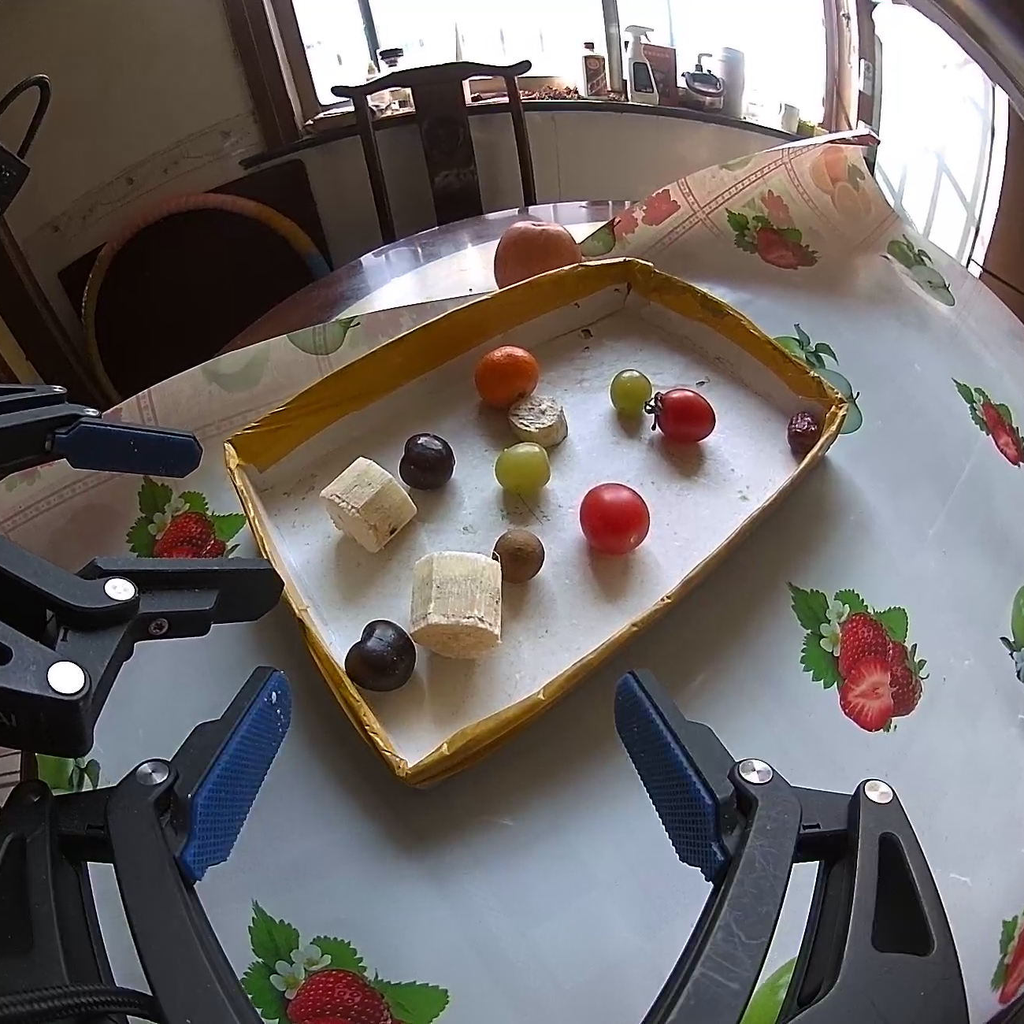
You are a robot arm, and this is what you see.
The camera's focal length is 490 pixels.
### I'm about to grab the green grape seen at (522,467). How wide is it?
about 2.6 cm

### the depth at the green grape seen at (522,467)?
about 22.0 cm

### Please report the distance between the lens and the red cherry tomato seen at (614,517).
about 19.1 cm

### how far the green grape seen at (522,467) from the shallow yellow-rimmed tray seen at (592,321)
about 16.4 cm

